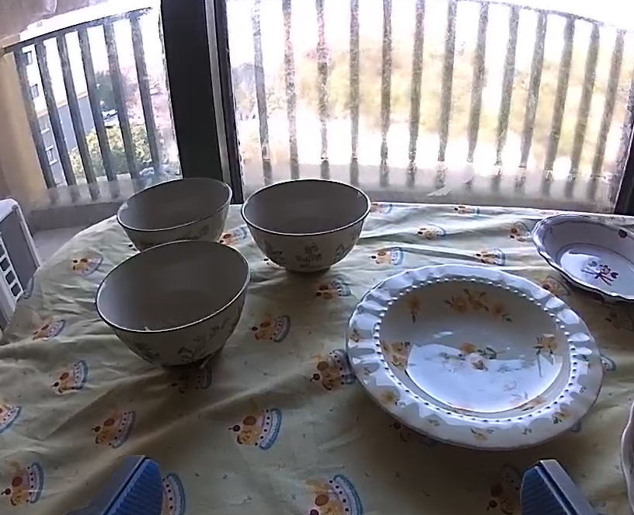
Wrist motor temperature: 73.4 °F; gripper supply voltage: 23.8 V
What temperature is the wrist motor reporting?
73.4 °F

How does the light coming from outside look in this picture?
Very bright and overexposed.

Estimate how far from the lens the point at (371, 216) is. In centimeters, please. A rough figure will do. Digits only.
59

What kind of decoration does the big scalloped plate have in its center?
It has a floral pattern with small yellow-orange flowers.

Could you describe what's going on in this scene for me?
Several bowls and floral dishes are set out on a cloth-covered surface in front of a large window or glass door. Outside there is a railing with vertical bars and some greenery beyond it. Two blue gripper tips poke in at the bottom of the view.

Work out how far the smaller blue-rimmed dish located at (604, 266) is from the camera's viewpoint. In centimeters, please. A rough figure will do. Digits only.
48

